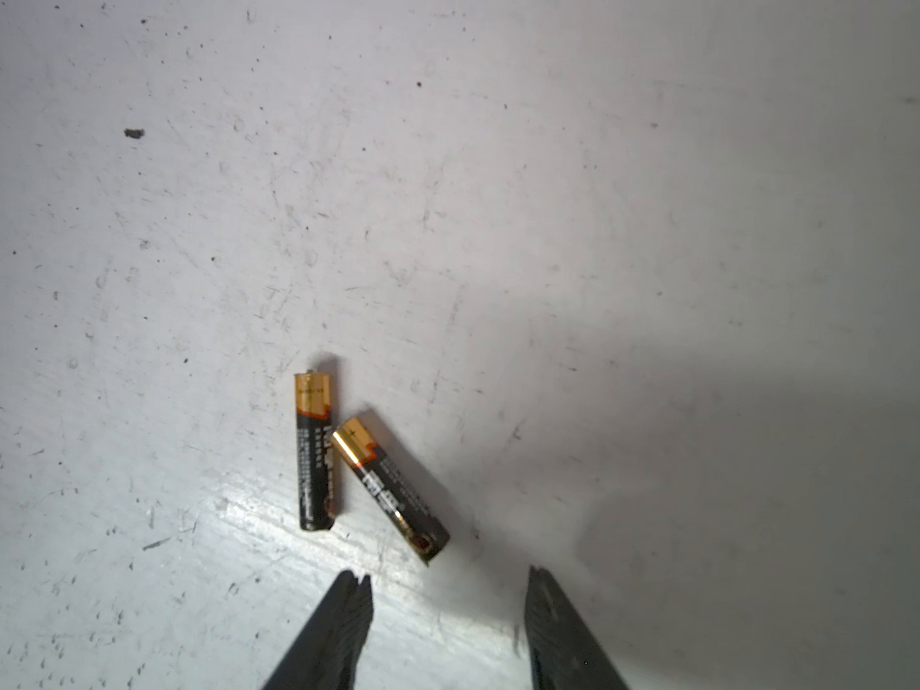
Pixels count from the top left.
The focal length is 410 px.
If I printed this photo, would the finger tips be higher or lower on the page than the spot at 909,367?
lower

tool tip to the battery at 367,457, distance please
3.8 centimeters

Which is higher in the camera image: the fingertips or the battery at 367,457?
the battery at 367,457

